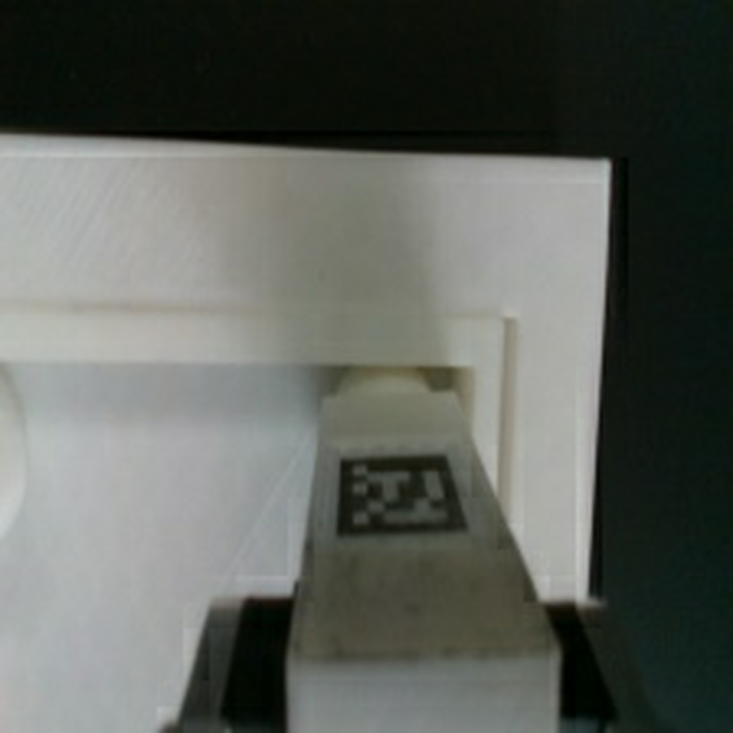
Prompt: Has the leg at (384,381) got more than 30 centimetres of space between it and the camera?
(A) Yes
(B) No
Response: B

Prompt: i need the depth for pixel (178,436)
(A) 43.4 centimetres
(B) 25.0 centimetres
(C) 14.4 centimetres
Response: C

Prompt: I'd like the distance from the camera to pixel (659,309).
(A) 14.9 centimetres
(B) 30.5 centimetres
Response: A

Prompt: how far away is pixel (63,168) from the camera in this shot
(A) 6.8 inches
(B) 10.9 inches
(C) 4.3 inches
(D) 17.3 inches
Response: C

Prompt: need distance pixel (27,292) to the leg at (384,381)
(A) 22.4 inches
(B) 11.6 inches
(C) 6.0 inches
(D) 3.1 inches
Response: D

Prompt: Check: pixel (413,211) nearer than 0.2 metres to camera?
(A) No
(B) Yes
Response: B

